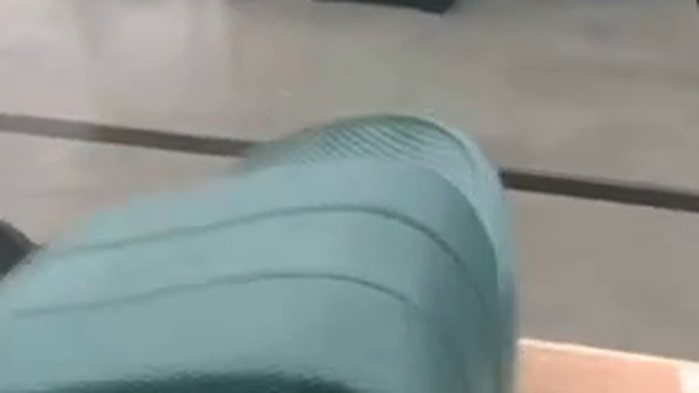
How distant is the surface at <484, 197> from the surface at <100, 122> in m?
about 2.01 m
Estimate the true distance between the surface at <49, 6> and the surface at <673, 258>. (Unit: m)
about 2.00 m
the depth at the surface at <49, 175> in m?
about 1.86 m
Distance of the surface at <605, 391> relative to the surface at <49, 175> in m?
about 1.81 m
Estimate how far from the lens the surface at <605, 391> is. (Unit: m)
about 0.22 m
Which one is deeper in the image, the surface at <100, 122> or the surface at <673, 258>?
the surface at <100, 122>
From the camera, how far is the surface at <93, 272> in m?
about 0.13 m
Please tell me the depth of the surface at <49, 6> as seen from the camera. (Unit: m)
about 2.57 m
